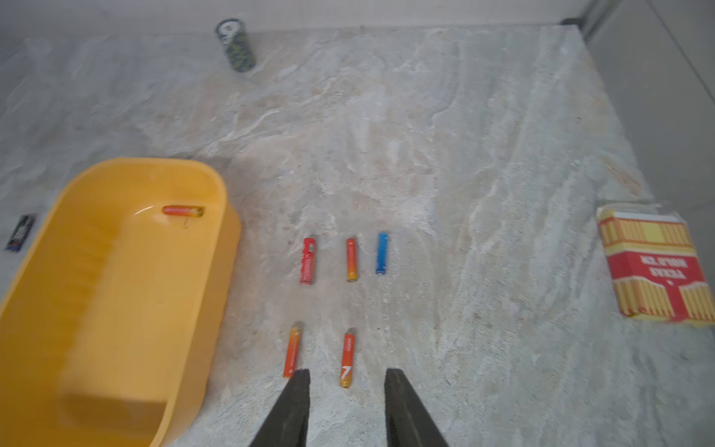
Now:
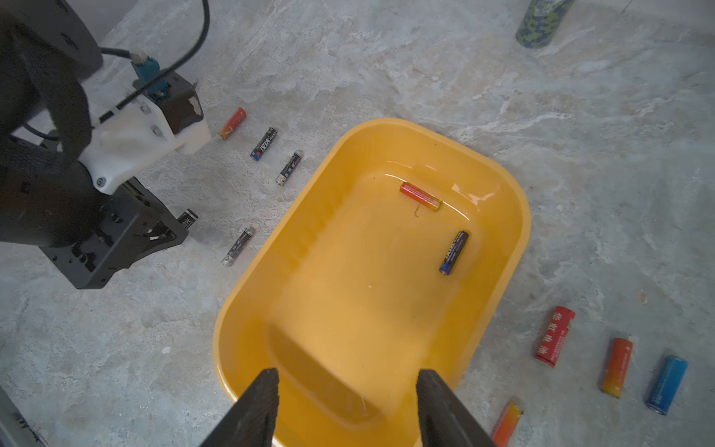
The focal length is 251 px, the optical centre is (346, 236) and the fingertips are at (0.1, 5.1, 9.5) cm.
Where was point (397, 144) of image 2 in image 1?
[135, 179]
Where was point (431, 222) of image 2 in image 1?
[199, 226]
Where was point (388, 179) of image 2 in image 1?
[151, 209]
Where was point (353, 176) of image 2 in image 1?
[113, 220]
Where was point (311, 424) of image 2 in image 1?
out of view
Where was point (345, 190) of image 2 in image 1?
[109, 235]
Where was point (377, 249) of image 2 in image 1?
[158, 270]
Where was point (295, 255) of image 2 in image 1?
[70, 315]
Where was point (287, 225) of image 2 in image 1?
[19, 289]
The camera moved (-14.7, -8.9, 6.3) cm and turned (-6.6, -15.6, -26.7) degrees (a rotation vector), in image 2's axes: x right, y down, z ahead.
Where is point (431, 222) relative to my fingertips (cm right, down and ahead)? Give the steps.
Match in image 1: (199, 226)
Lens distortion: small
Corrected for the turn = (199, 226) rotated by (6.6, 15.6, 26.7) degrees = (300, 155)
Shift in x = 300 - 431 = -131 px
Pixels from centre = 300 - 346 = -46 px
Depth = (focal length * move right - pixels from centre * move ahead) / shift = (251 * (-14.7) - (-46) * 6.3) / (-131) = (-3689.7 - (-289.8)) / (-131) = -3399.9 / (-131) = 26.0 cm
Right of the camera ≈ 8.8 cm
Down from the camera ≈ -1.3 cm
From the fingertips = (right, down, depth) - fingertips = (8.8, -1.3, 26.0) - (0.1, 5.1, 9.5) = (8.7, -6.4, 16.5) cm
Would the fingertips close on that exact spot? no
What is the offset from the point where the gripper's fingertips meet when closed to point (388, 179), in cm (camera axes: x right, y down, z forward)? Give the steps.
Match in image 1: (151, 209)
Lens distortion: small
Corrected for the turn = (151, 209) rotated by (6.6, 15.6, 26.7) degrees = (271, 124)
Shift in x = 271 - 388 = -117 px
Pixels from centre = 271 - 346 = -75 px
Depth = (focal length * move right - pixels from centre * move ahead) / shift = (251 * (-14.7) - (-75) * 6.3) / (-117) = (-3689.7 - (-472.5)) / (-117) = -3217.2 / (-117) = 27.5 cm
Right of the camera ≈ 4.6 cm
Down from the camera ≈ -5.8 cm
From the fingertips = (right, down, depth) - fingertips = (4.6, -5.8, 27.5) - (0.1, 5.1, 9.5) = (4.5, -10.9, 18.0) cm
Would the fingertips close on that exact spot? no
